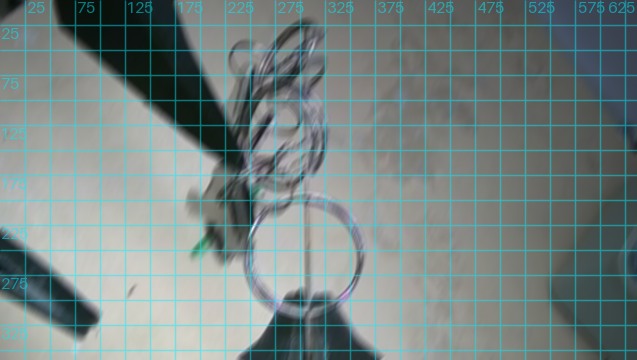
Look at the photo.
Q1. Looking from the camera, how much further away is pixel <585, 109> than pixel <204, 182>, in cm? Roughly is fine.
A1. 19 centimeters

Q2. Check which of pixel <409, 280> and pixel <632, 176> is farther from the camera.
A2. Pixel <632, 176>

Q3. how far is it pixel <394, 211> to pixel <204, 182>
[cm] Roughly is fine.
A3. 17 centimeters

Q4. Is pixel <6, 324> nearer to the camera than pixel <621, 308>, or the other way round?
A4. Pixel <6, 324>

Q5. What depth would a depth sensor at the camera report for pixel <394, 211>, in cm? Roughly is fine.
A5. 53 centimeters

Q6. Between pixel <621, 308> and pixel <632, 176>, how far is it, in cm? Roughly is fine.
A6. 20 centimeters

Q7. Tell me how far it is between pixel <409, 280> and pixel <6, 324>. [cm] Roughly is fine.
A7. 32 centimeters

